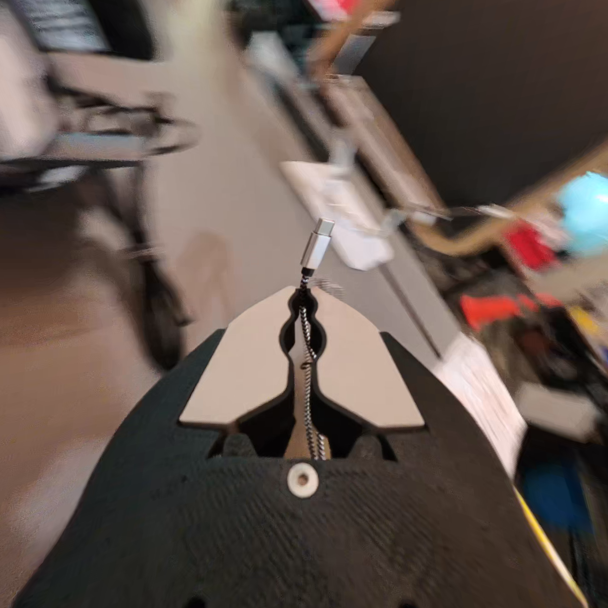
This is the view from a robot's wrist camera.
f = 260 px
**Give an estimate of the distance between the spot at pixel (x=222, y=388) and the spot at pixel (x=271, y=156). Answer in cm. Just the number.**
45.3

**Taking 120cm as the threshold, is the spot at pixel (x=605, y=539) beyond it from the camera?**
Yes

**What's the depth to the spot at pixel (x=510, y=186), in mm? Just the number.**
297

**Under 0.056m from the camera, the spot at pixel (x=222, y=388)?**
No

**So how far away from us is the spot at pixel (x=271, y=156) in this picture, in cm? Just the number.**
43.3

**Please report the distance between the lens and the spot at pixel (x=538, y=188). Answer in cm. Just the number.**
29.0

